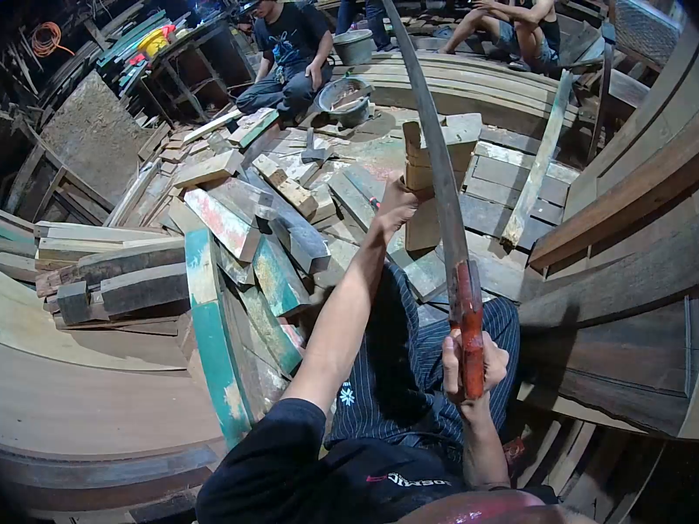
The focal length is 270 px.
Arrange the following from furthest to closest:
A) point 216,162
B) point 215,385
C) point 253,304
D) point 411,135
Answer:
point 216,162 → point 253,304 → point 215,385 → point 411,135

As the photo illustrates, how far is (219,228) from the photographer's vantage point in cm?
86.1

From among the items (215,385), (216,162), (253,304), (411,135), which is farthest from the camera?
(216,162)

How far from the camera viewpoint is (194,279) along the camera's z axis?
77.5cm

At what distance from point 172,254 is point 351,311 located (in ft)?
2.815

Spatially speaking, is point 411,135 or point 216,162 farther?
point 216,162

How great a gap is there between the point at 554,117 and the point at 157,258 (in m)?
1.589

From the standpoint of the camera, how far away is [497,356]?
23.6 centimetres

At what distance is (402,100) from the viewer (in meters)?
1.101

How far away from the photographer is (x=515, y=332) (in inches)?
19.77

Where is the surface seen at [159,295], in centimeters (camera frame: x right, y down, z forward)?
(-65.7, 11.7, 75.6)

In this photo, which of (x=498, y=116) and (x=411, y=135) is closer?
(x=411, y=135)

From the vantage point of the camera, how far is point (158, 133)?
172.5 centimetres

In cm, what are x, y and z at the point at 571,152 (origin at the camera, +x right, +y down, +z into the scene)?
(93.2, -46.0, 77.0)

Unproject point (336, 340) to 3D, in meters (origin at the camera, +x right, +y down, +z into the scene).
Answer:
(-0.019, 0.107, 0.357)

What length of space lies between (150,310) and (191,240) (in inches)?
14.20

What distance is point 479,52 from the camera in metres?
1.236

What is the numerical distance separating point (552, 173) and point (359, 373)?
1.005m

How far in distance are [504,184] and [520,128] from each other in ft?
1.130

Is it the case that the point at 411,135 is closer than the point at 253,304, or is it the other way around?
the point at 411,135

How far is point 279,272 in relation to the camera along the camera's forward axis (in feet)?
2.289

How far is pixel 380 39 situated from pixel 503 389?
2.081 m

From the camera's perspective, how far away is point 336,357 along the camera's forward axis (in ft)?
1.141
